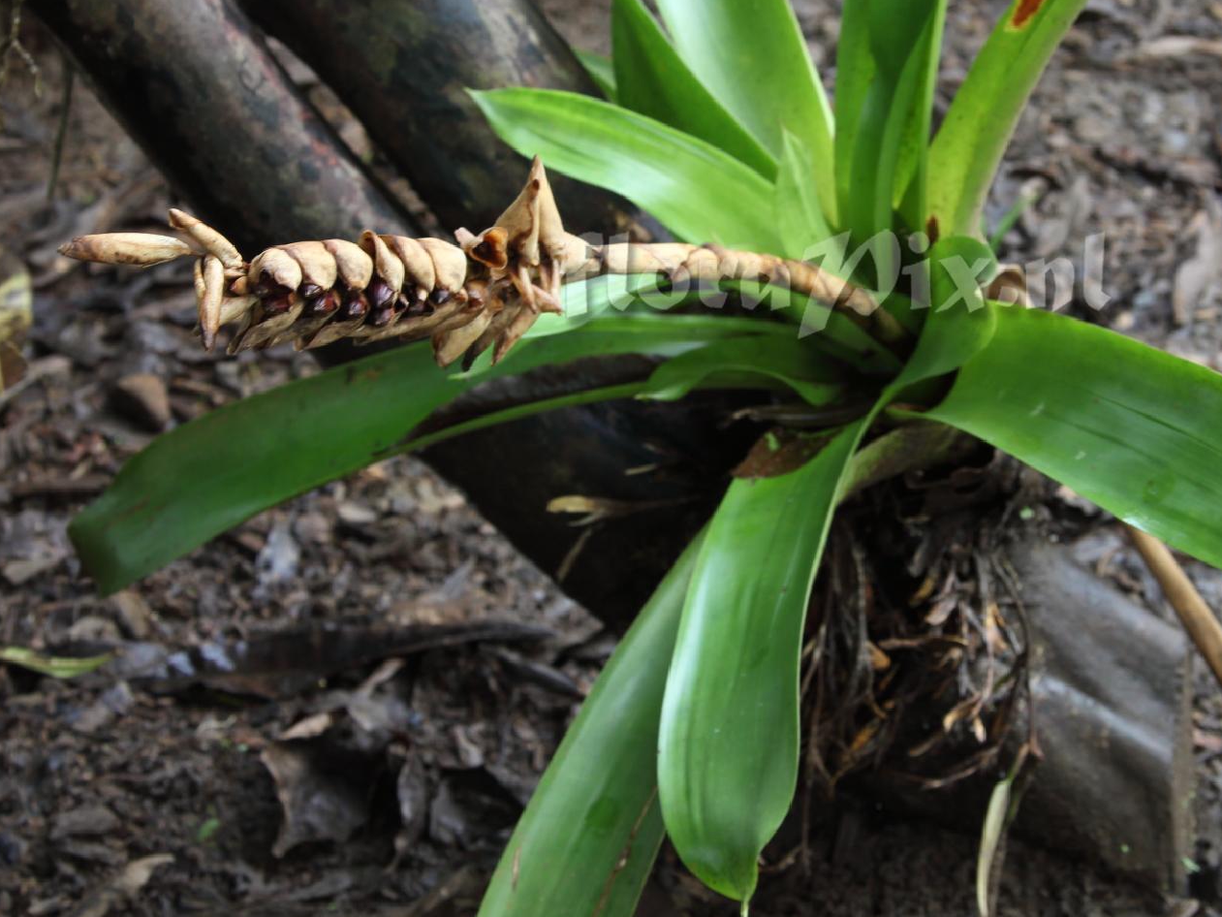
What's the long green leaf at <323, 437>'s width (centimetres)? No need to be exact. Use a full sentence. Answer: A grasp on the long green leaf at <323, 437> requires a jaw opening of about 4 cm.
